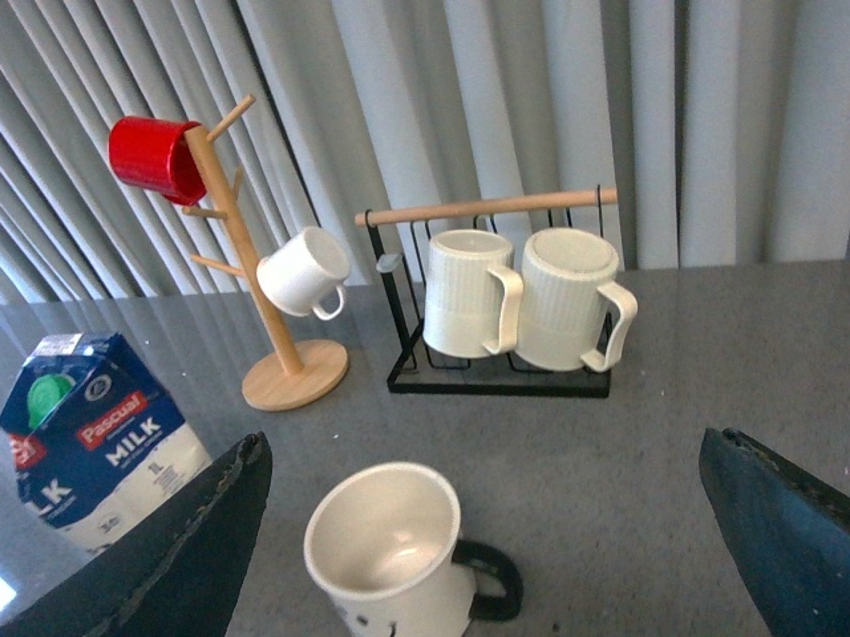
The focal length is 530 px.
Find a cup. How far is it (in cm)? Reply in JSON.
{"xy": [388, 556], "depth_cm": 36.8}
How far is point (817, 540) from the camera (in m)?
0.07
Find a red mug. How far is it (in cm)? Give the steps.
Location: (149, 149)
Opposite edges: (109, 161), (193, 161)
Size in pixels = 193 - 109 = 84 px
True size ~ 8.0 cm
Distance = focal length * true size / size in pixels = 530 * 8.0 / 84 = 50.5 cm
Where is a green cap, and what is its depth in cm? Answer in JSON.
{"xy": [51, 388], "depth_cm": 33.5}
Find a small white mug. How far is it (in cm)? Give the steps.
Location: (311, 266)
Opposite edges: (275, 304), (345, 254)
Size in pixels = sqrt((345 - 275)**2 + (304 - 254)**2) = 86 px
True size ~ 9.2 cm
Distance = focal length * true size / size in pixels = 530 * 9.2 / 86 = 56.7 cm
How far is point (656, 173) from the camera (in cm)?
61.6
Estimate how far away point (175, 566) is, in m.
0.07
